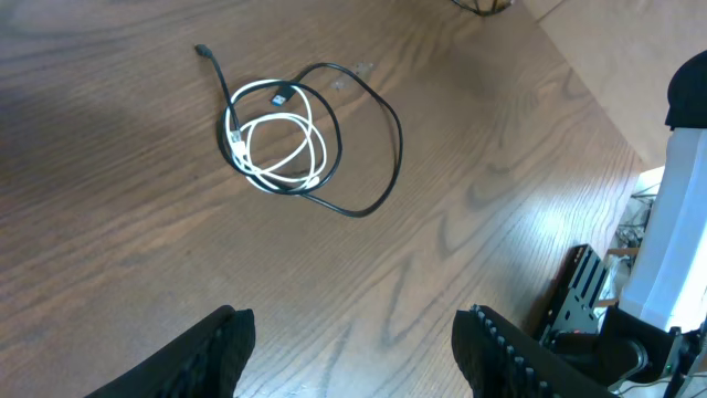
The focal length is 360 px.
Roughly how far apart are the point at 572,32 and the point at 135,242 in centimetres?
84.7

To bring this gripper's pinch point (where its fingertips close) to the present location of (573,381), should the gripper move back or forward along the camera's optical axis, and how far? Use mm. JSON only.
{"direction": "back", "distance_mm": 36}

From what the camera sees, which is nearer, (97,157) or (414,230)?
(97,157)

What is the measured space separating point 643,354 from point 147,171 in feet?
1.714

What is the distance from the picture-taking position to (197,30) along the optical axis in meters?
0.405

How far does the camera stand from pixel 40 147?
1.011 ft

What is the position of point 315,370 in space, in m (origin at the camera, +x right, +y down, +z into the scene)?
(-0.040, 0.170, 0.354)

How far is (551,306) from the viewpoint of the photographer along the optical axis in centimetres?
51.2

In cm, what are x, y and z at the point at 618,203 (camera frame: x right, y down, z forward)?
(50.4, 0.8, 68.3)

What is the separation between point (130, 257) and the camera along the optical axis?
314mm

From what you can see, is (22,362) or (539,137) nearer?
(22,362)

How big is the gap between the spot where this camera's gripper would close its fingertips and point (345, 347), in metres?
0.304

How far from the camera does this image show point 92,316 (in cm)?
29.0

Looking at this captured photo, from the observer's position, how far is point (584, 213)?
2.058 feet

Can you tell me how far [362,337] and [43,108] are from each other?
0.374 meters

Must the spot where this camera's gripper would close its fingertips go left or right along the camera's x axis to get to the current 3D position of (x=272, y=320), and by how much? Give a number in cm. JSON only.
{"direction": "left", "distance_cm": 8.1}

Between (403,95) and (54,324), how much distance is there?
460 mm

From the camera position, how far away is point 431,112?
1.743 ft

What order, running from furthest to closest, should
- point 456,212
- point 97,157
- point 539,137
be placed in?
point 539,137 → point 456,212 → point 97,157

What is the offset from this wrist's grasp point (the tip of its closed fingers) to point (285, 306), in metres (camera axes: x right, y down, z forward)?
(-0.070, 0.074, 0.264)

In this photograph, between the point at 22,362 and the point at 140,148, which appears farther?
the point at 140,148

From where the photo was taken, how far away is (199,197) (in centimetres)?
35.4

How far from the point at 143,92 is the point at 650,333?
22.38 inches

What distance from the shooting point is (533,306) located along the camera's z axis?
507mm

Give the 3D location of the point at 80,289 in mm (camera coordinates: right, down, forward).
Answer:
(-227, 73, 291)

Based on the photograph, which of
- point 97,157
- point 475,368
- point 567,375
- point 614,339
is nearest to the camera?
point 567,375

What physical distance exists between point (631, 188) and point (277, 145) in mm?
722
